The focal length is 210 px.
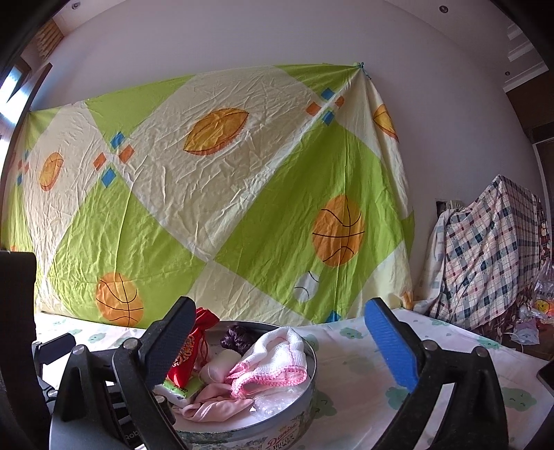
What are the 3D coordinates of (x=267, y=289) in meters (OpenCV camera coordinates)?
(-0.028, 0.115, 0.468)

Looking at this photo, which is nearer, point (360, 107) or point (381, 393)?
point (381, 393)

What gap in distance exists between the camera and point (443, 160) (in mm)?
566

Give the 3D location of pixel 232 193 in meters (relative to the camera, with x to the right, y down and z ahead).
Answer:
(-0.099, -0.094, 0.435)

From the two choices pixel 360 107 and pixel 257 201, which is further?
pixel 360 107

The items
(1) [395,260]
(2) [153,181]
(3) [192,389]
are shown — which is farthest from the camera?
(1) [395,260]

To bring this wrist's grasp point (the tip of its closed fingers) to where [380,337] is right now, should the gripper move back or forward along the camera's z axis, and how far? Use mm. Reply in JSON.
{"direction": "back", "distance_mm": 41}

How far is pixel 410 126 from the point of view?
0.536m

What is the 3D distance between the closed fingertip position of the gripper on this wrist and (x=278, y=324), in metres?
0.375

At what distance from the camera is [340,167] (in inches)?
19.15

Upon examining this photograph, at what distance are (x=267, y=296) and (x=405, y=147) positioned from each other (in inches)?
23.17

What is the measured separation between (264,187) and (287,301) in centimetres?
25.5

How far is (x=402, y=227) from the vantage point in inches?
18.53

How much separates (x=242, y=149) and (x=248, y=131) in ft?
0.157

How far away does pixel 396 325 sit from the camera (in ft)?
0.258

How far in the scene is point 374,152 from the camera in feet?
1.592

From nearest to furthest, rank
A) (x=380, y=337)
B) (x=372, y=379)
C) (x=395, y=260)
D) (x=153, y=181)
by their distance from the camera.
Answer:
(x=380, y=337), (x=372, y=379), (x=153, y=181), (x=395, y=260)

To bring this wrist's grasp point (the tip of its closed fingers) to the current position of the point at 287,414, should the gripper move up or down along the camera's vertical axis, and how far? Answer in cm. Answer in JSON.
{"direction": "down", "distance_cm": 11.0}

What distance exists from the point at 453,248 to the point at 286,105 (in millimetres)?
602

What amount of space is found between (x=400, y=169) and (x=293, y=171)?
11.63 inches

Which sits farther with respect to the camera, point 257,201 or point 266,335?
point 257,201

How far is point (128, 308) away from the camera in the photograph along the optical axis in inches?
15.59

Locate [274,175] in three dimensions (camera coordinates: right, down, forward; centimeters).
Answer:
(-1.1, -13.4, 44.2)

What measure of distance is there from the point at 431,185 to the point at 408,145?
0.153 m

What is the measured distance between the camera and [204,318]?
0.867 feet

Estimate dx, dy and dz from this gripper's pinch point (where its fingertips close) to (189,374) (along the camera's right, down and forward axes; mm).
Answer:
(-111, 129, 74)

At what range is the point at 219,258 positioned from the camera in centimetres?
43.8
